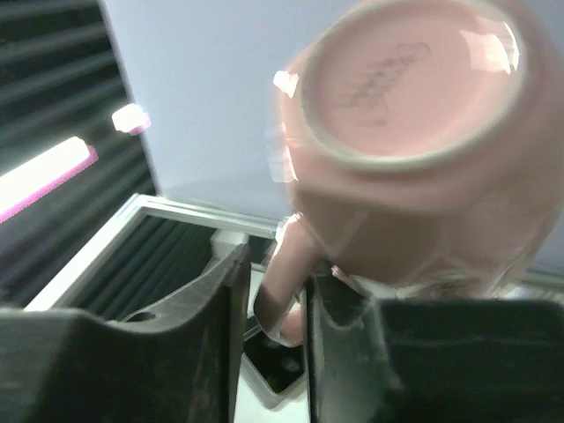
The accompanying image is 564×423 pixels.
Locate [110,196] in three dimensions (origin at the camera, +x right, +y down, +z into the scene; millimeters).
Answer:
(-1288, -87, 2492)

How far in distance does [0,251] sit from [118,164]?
0.957m

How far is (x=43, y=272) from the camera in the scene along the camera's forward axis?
6.676 feet

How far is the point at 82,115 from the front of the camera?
2.228 metres

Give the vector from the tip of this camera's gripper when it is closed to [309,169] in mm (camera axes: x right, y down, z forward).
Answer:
(9, -27, -57)

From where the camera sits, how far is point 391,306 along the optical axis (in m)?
0.040

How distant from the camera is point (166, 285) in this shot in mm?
3139

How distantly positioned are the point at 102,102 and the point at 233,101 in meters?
2.203

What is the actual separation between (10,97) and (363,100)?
233.3 centimetres

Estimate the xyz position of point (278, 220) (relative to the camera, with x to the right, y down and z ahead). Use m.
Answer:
(-0.023, 0.025, 0.749)

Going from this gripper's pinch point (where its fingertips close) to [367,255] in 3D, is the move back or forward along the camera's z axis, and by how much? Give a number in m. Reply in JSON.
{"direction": "back", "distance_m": 0.050}

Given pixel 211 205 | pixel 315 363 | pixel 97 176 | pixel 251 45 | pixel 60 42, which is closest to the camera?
pixel 315 363

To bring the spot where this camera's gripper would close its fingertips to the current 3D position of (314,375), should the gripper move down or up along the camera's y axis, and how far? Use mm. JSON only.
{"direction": "down", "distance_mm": 31}

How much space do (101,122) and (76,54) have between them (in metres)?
0.442

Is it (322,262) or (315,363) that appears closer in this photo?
(315,363)

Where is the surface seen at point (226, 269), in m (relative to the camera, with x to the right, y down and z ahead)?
(-0.019, 0.019, 0.107)

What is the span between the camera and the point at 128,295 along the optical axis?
106.17 inches

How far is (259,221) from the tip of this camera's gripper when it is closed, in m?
0.605

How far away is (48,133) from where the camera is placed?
201.4 cm

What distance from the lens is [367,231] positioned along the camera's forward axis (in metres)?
0.092

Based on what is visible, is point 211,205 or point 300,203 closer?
point 300,203

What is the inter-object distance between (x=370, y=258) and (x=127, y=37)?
651 millimetres

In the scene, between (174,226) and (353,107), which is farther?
(174,226)

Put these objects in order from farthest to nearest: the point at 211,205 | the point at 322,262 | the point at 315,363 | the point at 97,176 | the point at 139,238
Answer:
the point at 139,238 > the point at 97,176 > the point at 211,205 > the point at 322,262 > the point at 315,363

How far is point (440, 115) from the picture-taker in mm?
87

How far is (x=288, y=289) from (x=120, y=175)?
2762 millimetres

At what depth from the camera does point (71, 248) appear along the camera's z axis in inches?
86.79
